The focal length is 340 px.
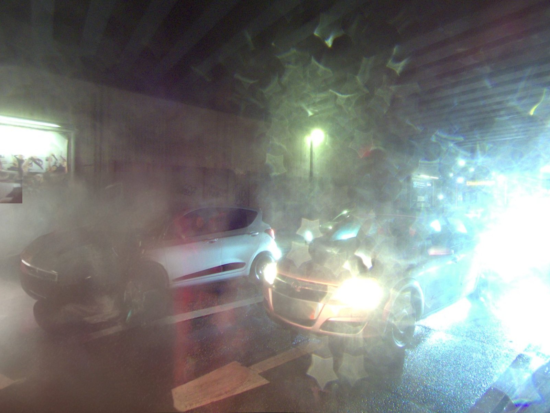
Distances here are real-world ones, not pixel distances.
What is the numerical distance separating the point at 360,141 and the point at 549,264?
14942 millimetres

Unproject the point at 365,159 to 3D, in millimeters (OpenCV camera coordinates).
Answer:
(5310, -2628, 19946)

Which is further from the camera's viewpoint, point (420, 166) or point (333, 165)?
point (420, 166)

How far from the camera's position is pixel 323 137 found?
1726 centimetres

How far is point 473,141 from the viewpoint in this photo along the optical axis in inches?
859

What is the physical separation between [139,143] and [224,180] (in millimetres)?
3498

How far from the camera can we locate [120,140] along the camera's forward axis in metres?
10.6

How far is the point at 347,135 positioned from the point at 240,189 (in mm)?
8935

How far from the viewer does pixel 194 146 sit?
12.3 metres

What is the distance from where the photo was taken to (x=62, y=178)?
30.9 ft

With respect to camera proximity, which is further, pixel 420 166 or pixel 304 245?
pixel 420 166

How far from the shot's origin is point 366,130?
61.3 ft

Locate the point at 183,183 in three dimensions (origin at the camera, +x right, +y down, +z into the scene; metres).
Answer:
(-3.24, -0.79, 12.05)

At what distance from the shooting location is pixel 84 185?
9885 millimetres

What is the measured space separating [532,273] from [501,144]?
17.5 meters

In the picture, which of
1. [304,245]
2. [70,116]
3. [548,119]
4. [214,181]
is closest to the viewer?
[304,245]

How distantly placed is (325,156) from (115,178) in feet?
33.9

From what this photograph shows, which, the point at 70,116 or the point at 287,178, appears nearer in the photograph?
the point at 70,116

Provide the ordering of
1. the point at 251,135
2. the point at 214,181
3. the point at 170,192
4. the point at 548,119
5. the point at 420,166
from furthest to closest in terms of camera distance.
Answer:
the point at 420,166
the point at 548,119
the point at 251,135
the point at 214,181
the point at 170,192

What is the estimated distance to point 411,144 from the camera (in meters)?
22.6

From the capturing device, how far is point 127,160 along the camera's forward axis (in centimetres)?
1070

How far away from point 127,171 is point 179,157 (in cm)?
187

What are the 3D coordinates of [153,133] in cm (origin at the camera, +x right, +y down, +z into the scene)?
(-403, -233, 1124)
